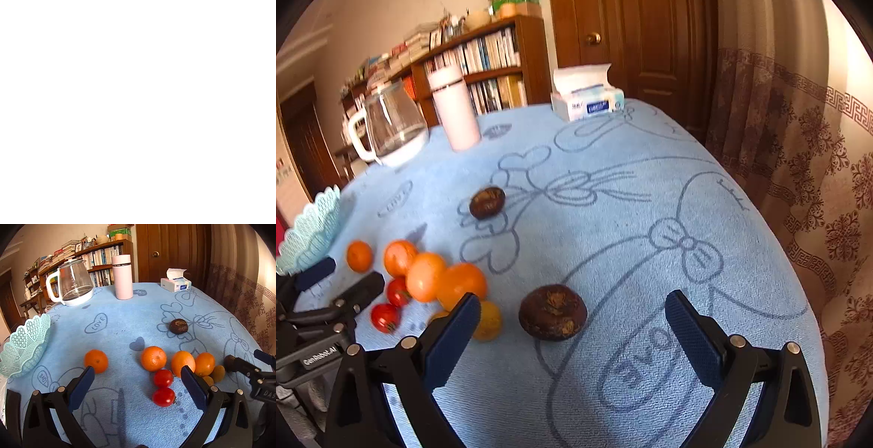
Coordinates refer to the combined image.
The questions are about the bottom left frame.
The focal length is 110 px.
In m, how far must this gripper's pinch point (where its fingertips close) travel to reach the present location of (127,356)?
0.055

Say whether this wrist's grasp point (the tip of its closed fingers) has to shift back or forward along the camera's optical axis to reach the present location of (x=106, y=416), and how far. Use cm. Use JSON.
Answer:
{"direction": "back", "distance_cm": 2.6}

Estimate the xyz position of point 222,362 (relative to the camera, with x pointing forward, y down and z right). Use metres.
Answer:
(0.155, 0.050, 0.168)

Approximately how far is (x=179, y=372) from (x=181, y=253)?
1.220 m

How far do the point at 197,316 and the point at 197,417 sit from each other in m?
0.259

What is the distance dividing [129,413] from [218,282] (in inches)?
40.85

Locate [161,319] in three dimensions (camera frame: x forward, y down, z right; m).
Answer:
(0.262, -0.045, 0.063)

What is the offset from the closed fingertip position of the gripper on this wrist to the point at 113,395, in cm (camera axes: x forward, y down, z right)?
(0.1, 4.7, -3.3)

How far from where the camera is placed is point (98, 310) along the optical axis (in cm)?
30.3

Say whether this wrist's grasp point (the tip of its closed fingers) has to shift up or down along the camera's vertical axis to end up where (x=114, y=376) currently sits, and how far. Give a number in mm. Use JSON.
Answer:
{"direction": "down", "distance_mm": 27}

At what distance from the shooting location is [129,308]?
0.991 ft

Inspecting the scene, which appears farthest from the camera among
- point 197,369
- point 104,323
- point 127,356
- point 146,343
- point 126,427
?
point 104,323

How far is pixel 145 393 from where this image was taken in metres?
0.133

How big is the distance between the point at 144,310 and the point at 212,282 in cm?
89.9

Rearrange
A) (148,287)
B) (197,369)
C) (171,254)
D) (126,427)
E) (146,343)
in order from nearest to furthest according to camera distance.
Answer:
1. (126,427)
2. (197,369)
3. (146,343)
4. (148,287)
5. (171,254)

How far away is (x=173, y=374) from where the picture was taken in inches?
5.96

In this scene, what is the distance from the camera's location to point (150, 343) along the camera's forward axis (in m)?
0.205

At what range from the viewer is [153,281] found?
110.0 cm

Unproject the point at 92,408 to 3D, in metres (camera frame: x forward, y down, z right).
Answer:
(0.112, 0.098, -0.060)

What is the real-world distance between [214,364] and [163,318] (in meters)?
0.167

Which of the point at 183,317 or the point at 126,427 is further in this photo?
the point at 183,317

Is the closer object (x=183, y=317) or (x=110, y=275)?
(x=183, y=317)

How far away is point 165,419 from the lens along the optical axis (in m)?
0.100

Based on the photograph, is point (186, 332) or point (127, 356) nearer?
point (127, 356)

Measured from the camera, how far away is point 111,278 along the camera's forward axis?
100.8cm

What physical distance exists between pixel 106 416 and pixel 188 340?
20.3 cm

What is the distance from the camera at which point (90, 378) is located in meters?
0.095
